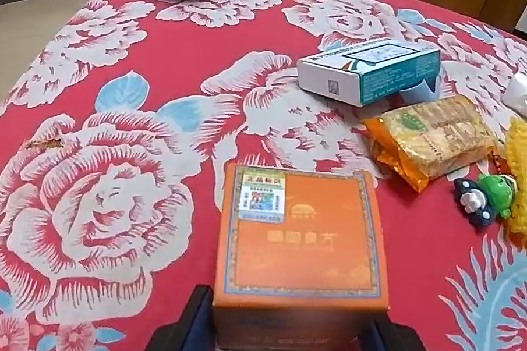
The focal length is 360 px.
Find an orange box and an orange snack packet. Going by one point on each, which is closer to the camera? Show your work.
Orange box: pixel (301, 273), depth: about 9.4 cm
Orange snack packet: pixel (428, 139), depth: about 17.1 cm
Compare the depths: 9.4 < 17.1
Closer to the camera: orange box
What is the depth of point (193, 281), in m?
0.130
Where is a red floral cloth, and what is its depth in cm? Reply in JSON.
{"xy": [62, 247], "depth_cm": 12.6}
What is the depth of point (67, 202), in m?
0.139
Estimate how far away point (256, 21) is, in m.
0.258
